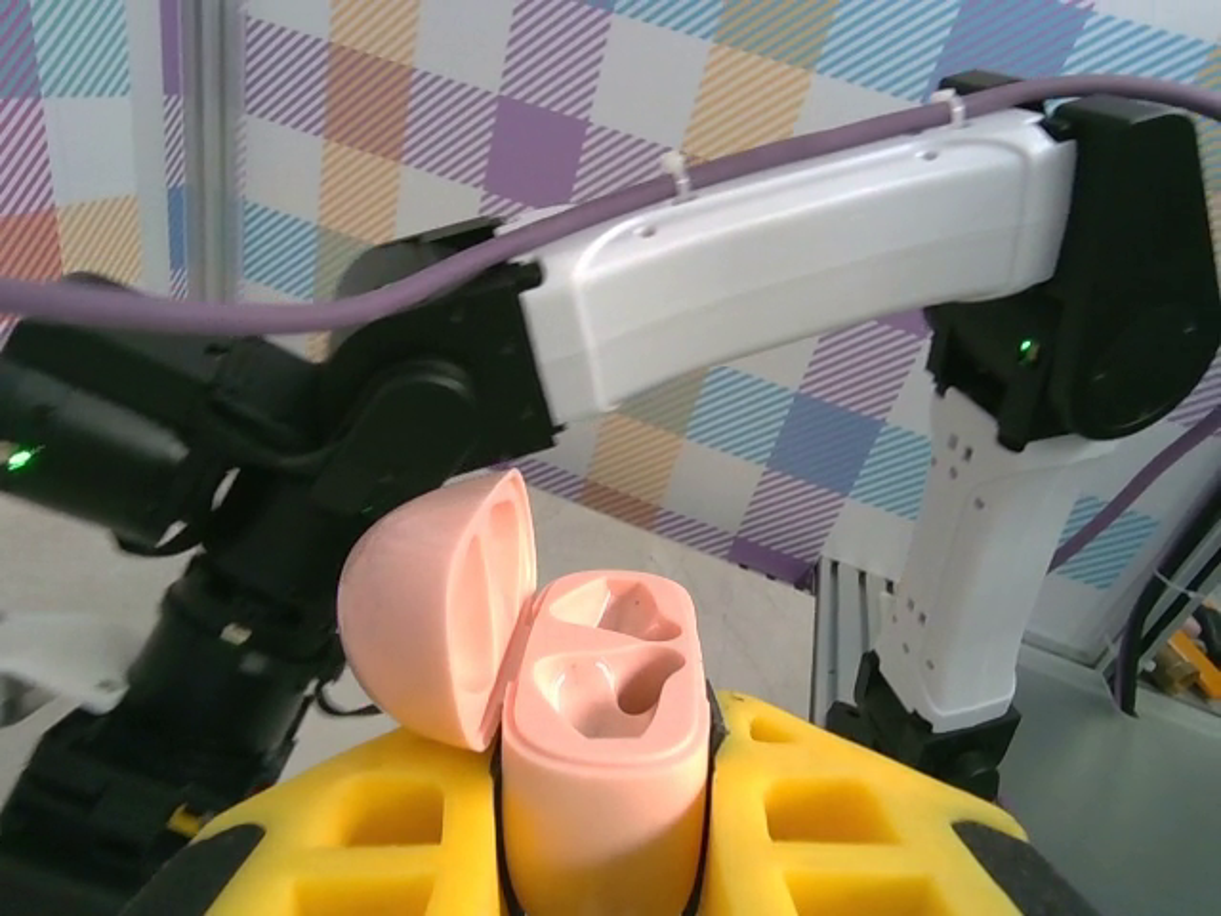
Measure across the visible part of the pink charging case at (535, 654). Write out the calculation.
True size ~ 4.5 cm
Endpoints: (422, 499), (695, 874)
Apparent size = sqrt((695 - 422)**2 + (874 - 499)**2) = 464 px
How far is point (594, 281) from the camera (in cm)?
21.7
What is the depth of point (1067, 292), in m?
0.251
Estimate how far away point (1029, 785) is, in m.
0.588
